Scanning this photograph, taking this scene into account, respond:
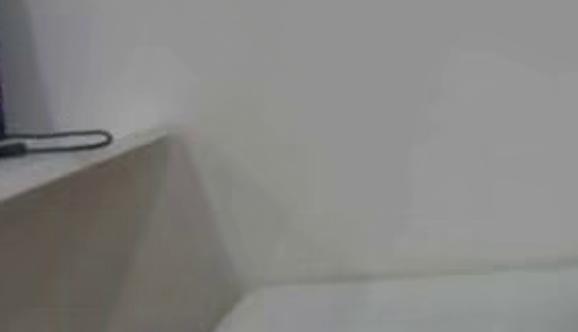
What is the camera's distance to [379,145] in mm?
739

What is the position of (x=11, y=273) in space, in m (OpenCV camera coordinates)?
(-0.340, 0.137, 0.922)

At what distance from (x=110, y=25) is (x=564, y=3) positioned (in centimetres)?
49.8

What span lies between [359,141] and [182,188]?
0.723 ft

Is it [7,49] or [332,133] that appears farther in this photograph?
[7,49]

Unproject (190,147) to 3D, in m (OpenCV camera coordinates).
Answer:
(-0.108, -0.020, 0.810)

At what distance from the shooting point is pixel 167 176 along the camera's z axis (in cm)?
82.6

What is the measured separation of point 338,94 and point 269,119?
0.085m

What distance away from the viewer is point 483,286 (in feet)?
2.228

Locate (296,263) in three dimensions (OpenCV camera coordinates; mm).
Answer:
(11, 115, 799)

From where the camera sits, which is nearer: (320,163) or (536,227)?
(536,227)

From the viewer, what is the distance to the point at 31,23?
838mm

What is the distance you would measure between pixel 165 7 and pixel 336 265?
0.344m

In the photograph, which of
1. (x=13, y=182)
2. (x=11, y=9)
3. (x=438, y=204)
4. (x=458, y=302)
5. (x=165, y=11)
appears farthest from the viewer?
(x=11, y=9)

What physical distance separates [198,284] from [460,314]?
0.348m

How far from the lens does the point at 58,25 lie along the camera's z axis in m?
0.829

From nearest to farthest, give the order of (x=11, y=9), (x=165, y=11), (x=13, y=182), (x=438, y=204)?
(x=13, y=182) < (x=438, y=204) < (x=165, y=11) < (x=11, y=9)

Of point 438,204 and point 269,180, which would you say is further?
point 269,180

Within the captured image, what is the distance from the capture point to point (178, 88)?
0.800 metres

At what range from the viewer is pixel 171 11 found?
0.783m

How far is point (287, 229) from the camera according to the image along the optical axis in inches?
31.25

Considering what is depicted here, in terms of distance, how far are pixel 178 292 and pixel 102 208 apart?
5.25 inches

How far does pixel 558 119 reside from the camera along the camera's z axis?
0.672 metres
